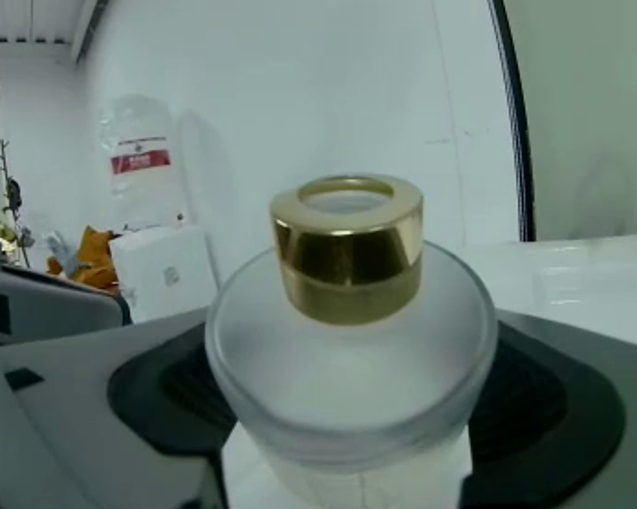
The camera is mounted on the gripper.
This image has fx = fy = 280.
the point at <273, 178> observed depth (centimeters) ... 73.0
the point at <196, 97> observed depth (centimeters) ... 86.9
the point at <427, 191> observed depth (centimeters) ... 47.6
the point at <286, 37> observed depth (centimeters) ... 53.9
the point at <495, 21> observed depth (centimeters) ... 27.9
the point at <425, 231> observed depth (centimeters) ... 50.8
